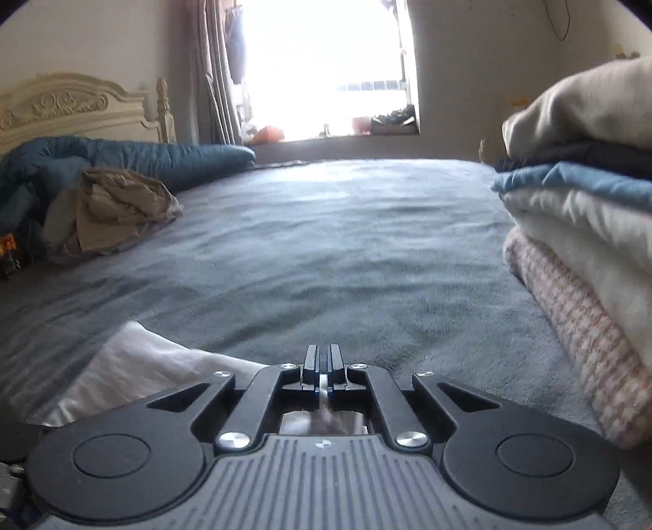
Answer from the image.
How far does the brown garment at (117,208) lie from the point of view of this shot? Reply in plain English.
The brown garment at (117,208) sits about 0.625 m away.
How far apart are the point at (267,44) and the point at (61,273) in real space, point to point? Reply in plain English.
I'd say 2.760 m.
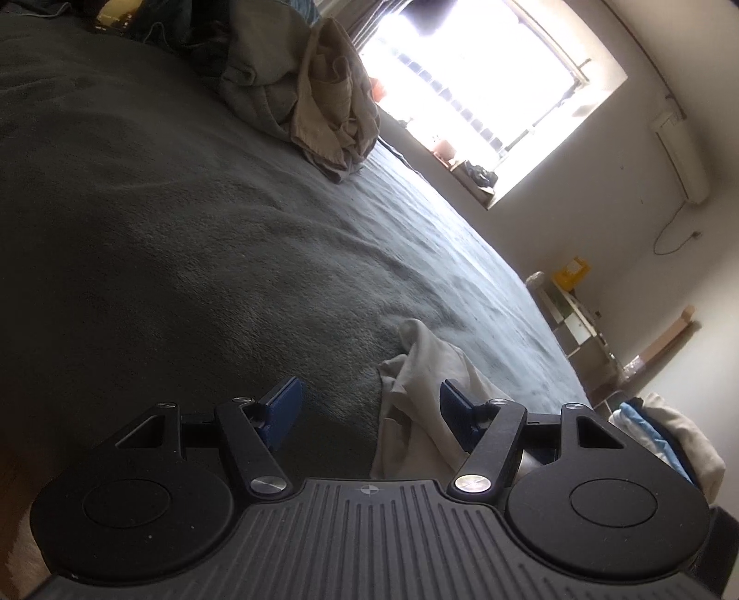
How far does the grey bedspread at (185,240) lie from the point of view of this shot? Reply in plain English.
The grey bedspread at (185,240) sits about 0.176 m away.
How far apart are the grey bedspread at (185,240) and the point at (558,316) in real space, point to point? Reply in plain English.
I'd say 2.303 m.
